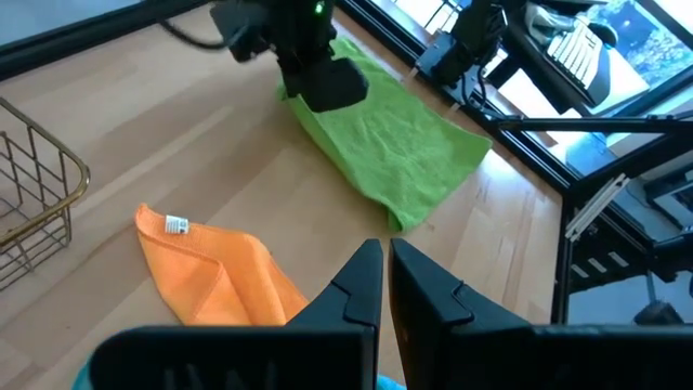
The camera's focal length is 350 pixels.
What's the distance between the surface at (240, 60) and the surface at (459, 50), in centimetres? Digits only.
47.3
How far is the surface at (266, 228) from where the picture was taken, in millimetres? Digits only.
393
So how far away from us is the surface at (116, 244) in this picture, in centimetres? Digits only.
31.9
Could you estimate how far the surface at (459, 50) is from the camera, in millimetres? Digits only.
647
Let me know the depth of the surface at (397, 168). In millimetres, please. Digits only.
525
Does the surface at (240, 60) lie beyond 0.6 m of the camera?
no
